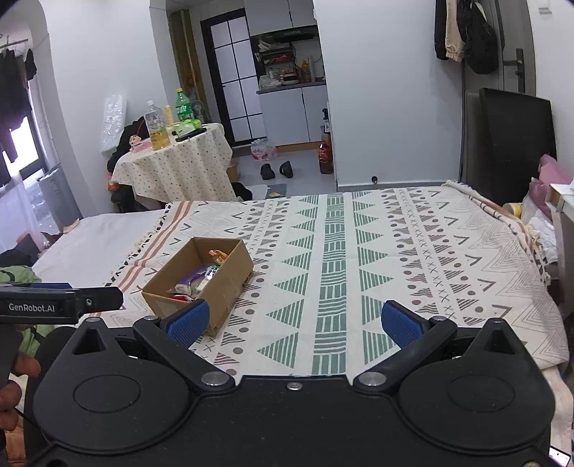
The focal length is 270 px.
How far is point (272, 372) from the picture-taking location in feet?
1.31

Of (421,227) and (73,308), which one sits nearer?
(73,308)

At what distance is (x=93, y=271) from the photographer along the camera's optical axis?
29.22 inches

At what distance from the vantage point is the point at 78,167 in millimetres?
1334

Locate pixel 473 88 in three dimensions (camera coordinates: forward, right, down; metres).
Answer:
(1.174, 1.087, -0.898)

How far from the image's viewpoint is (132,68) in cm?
145.7

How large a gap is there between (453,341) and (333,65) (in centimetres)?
174.4

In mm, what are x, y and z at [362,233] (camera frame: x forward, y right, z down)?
(690, 178, -8)

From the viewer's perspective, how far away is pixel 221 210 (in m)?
0.96

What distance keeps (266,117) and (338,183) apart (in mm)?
1458

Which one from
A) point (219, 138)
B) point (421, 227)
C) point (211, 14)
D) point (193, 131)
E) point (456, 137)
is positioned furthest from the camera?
point (211, 14)

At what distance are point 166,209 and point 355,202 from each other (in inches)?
28.24

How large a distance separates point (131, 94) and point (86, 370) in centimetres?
225.8

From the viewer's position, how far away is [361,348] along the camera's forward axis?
40.5cm

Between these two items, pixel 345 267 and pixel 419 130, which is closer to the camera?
pixel 345 267

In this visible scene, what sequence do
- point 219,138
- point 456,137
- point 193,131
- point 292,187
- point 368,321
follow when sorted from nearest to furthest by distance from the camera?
point 368,321 → point 193,131 → point 219,138 → point 456,137 → point 292,187

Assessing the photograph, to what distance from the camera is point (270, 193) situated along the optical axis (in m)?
2.08

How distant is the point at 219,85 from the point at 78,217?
244.4 centimetres

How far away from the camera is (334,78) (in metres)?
1.47

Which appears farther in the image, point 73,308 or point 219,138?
point 219,138

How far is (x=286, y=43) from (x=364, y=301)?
3.23 metres

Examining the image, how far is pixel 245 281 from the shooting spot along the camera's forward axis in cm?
58.6

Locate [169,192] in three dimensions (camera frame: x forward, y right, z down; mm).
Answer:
(1074, -551, -193)
